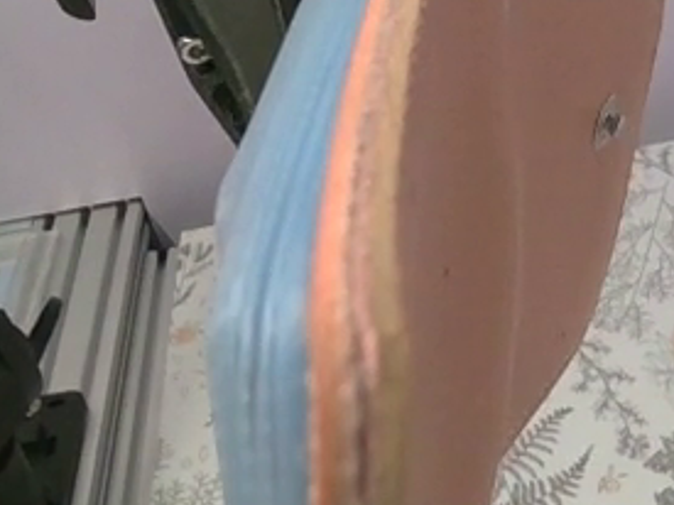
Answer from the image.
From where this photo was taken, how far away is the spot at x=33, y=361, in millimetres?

532 millimetres.

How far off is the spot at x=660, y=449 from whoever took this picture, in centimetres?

55 centimetres.

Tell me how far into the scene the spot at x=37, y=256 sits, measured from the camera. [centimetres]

79 centimetres.

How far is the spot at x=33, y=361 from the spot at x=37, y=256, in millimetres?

277 millimetres.

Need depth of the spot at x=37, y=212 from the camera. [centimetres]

84 centimetres.

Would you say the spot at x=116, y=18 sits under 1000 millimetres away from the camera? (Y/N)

Y.

